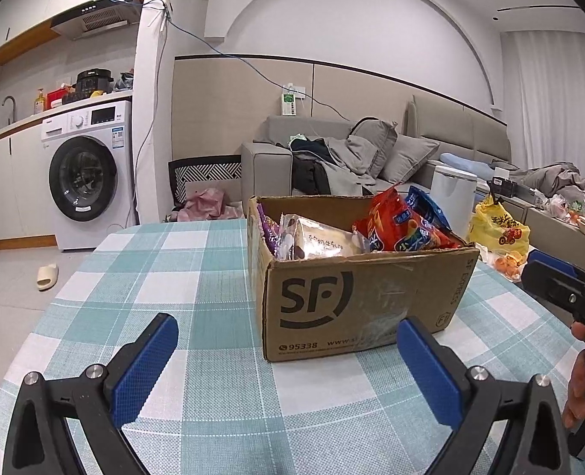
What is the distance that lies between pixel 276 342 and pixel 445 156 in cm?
264.7

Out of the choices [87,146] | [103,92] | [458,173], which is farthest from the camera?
[103,92]

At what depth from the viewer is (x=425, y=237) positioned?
21.5 centimetres

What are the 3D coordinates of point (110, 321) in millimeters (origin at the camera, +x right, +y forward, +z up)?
(-215, 245, -99)

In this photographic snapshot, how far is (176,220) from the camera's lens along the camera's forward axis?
1587mm

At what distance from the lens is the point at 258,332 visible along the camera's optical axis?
261 mm

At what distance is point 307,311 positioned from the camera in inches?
7.97

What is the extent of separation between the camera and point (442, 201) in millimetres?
696

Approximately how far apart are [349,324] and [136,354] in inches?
7.18

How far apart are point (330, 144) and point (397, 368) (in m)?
1.615

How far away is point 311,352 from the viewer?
0.228m

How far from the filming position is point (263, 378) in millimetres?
209

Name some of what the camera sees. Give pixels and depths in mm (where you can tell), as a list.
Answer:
- grey sofa (266, 170): 1222 mm
- red bag (401, 228)
- teal-checked tablecloth (166, 263): 384 mm
- blue bag (426, 207): 241 mm
- cream bread packet (320, 241)
- brown SF Express cardboard box (358, 297): 204 mm

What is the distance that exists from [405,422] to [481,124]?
3.550 m

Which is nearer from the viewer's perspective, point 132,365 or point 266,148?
point 132,365

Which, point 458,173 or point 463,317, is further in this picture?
point 458,173

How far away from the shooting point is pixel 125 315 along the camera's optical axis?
26.1 centimetres

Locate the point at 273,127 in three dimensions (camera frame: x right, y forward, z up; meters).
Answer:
(-0.140, 1.810, 0.805)
